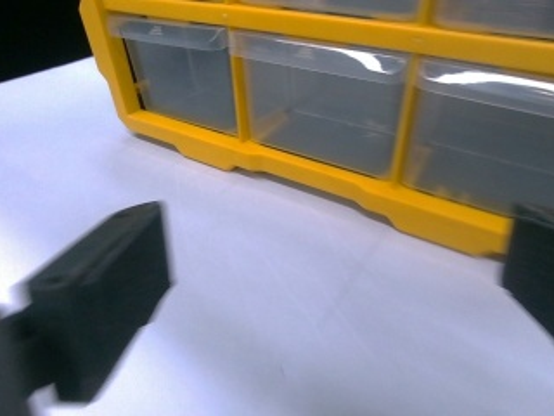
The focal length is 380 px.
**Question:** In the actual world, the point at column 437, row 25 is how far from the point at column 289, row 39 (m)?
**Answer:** I'd say 0.082 meters.

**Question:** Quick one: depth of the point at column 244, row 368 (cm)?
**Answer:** Roughly 17.2 centimeters.

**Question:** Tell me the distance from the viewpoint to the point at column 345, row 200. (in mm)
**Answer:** 266 millimeters or so.

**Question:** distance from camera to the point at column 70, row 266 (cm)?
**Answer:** Estimated at 7.0 centimeters.

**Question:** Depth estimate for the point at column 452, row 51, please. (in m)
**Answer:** Depth: 0.172 meters.

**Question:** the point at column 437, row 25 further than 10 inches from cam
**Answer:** no

